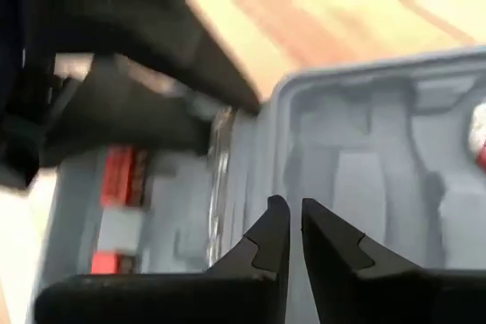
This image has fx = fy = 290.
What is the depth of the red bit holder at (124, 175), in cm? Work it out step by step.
Real size ≈ 2.3 cm
Edge pixels: (104, 175), (144, 180)
Size in the image = √((144 − 104)² + (180 − 175)²) = 40 px
Depth = focal length × real size ÷ size in the image = 290 × 2.3 ÷ 40 = 16.7 cm
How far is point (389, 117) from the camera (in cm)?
13.4
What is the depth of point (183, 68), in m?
0.103
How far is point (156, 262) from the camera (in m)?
0.158
